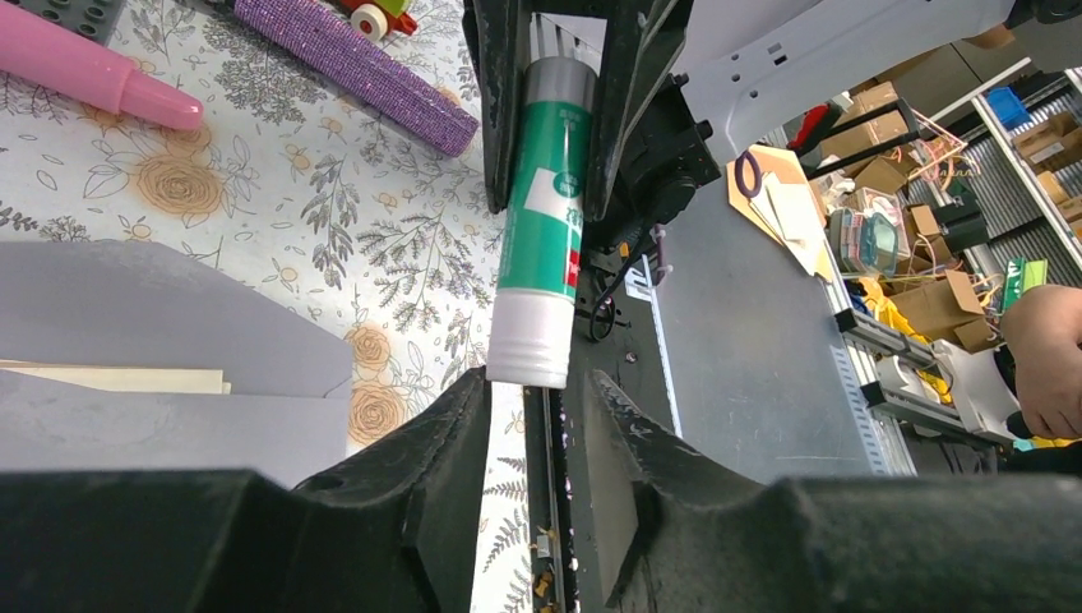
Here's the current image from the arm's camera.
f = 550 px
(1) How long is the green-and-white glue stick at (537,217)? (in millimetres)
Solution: 82 mm.
